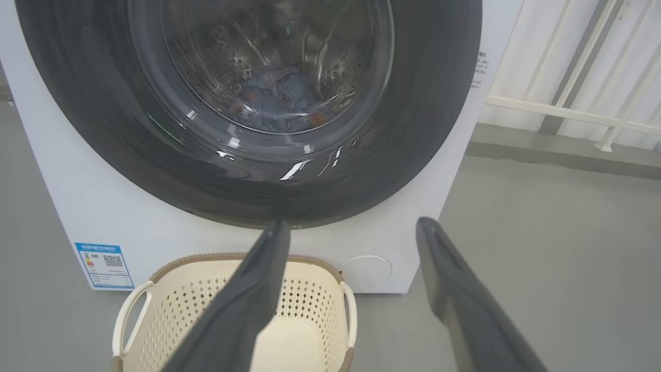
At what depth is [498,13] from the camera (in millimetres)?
347

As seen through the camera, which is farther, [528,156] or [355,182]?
[528,156]

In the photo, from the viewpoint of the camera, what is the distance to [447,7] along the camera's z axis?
0.315m

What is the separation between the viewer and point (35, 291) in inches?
23.67

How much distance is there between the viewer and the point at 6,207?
0.756m

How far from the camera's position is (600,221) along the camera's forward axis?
3.239ft

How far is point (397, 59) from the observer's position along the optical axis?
367mm

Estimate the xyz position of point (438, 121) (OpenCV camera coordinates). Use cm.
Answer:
(13.3, -8.0, 38.3)

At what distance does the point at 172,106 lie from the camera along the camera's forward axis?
16.36 inches

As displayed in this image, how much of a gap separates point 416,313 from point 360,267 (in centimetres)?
16.4

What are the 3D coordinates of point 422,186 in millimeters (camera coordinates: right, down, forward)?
(145, 2, 495)

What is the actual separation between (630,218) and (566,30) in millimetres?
800

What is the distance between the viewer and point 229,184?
1.443 ft

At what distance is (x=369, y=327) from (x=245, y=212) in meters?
0.333

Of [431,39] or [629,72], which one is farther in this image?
[629,72]

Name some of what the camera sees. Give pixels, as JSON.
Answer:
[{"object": "clothes", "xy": [278, 95]}]

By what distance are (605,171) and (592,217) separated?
503 millimetres

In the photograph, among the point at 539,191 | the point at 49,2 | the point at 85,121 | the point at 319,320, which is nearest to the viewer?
the point at 49,2
